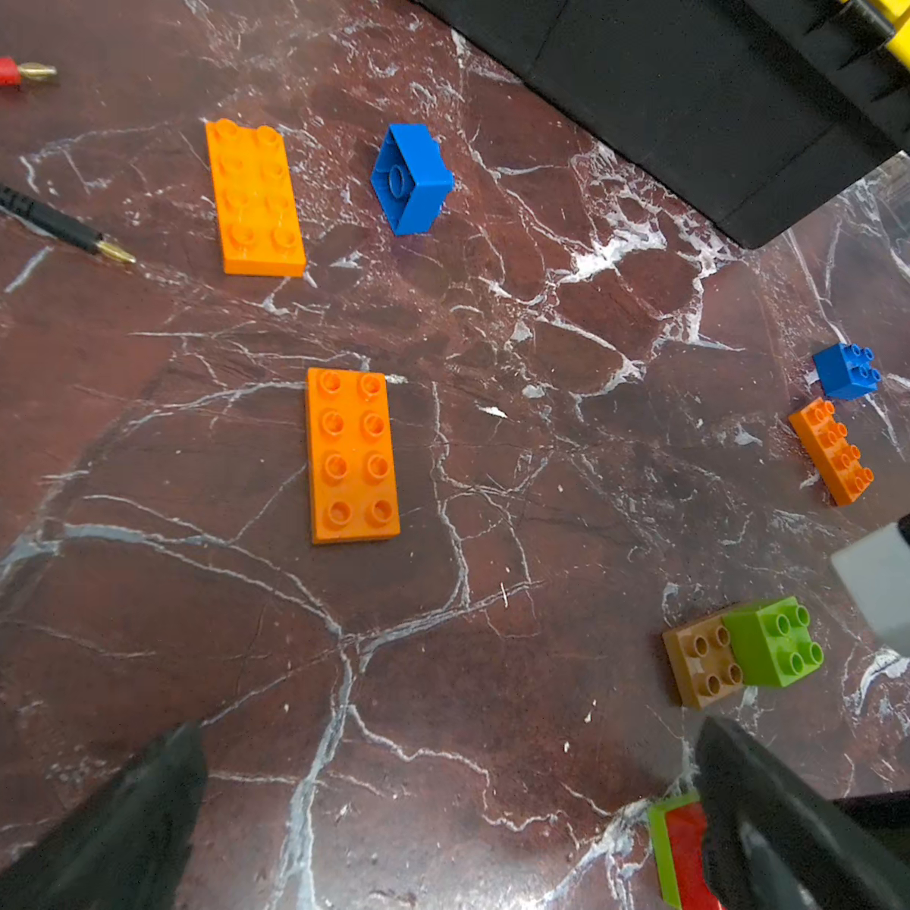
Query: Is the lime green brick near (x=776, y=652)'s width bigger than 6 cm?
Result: No
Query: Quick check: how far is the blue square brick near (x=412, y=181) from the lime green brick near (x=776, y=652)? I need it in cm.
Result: 26.2 cm
